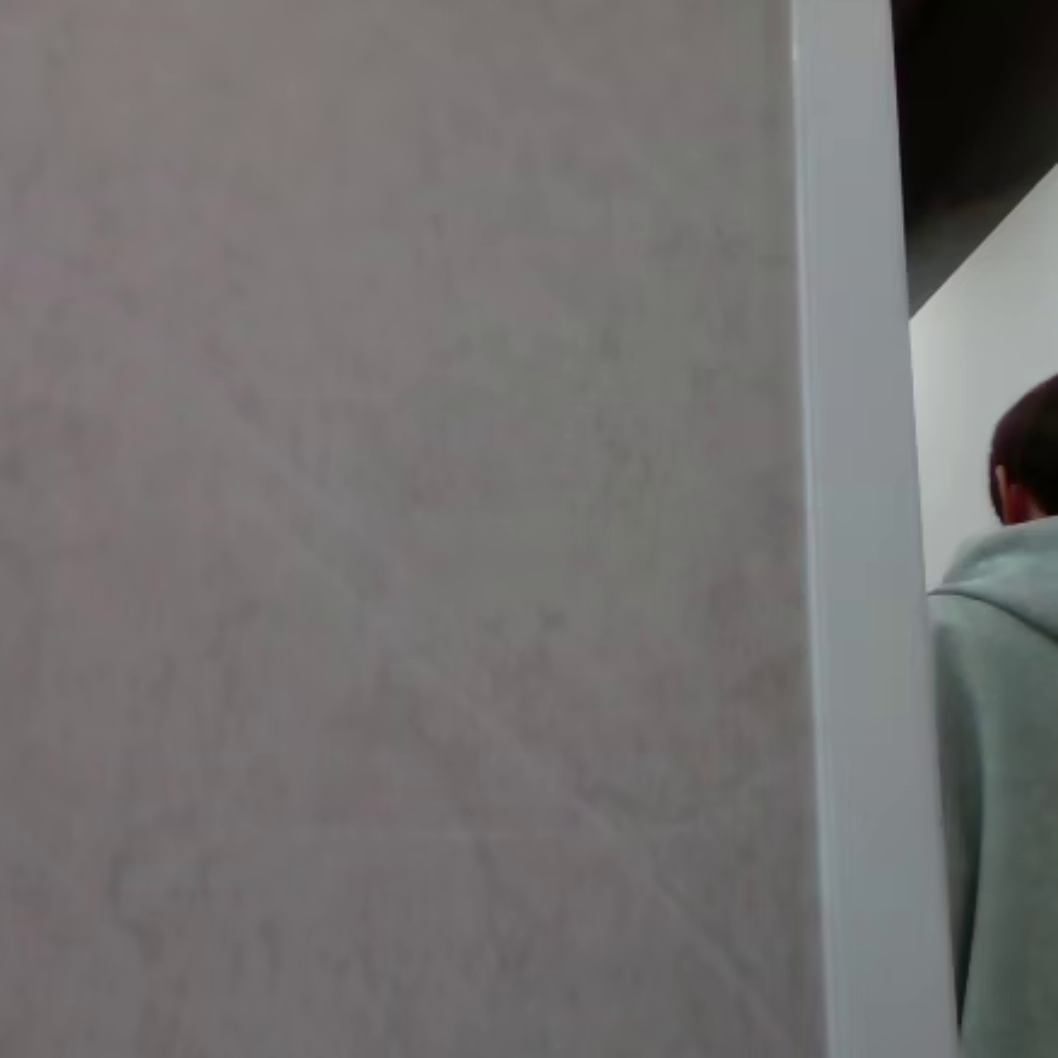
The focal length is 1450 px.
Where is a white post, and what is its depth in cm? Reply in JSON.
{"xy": [851, 589], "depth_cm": 72.6}
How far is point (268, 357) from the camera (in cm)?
70.3
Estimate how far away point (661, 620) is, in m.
0.704
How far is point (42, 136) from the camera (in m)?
0.715
